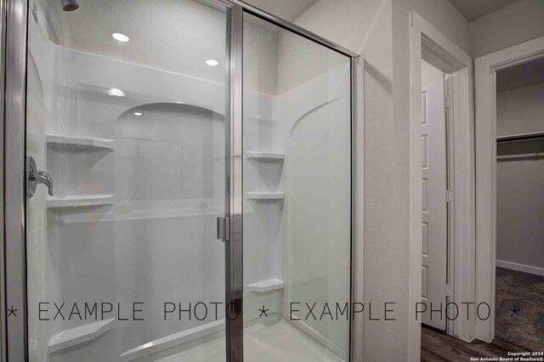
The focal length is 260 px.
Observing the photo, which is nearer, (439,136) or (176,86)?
(176,86)

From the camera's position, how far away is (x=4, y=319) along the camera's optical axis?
83 centimetres

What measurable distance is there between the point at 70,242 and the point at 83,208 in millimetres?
181

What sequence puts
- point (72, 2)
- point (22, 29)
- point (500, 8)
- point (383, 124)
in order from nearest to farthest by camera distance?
point (22, 29)
point (72, 2)
point (383, 124)
point (500, 8)

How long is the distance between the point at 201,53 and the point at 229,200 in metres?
0.93

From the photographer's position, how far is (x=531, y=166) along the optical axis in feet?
11.7

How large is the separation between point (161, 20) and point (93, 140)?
2.52 feet

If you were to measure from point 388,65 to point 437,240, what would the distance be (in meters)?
1.49

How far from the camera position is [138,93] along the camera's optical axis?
4.98 ft

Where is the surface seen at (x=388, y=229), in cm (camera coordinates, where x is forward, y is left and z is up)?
(151, -67, -28)

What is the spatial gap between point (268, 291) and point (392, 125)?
4.02 feet

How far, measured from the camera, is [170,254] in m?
1.66

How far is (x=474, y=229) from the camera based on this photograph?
2.05 m

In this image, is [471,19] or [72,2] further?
[471,19]

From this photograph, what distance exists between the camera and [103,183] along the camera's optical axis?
4.68ft

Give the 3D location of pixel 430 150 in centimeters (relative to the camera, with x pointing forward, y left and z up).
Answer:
(220, -133, 25)

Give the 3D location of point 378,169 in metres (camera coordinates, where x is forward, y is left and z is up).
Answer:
(1.56, -0.63, 0.07)

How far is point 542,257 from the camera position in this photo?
11.5 feet

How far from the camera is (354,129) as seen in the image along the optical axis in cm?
166

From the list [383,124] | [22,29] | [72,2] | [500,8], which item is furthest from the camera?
[500,8]

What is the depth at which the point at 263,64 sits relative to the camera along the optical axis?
157cm

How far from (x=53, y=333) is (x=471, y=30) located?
11.3 feet

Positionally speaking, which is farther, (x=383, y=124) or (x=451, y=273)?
(x=451, y=273)
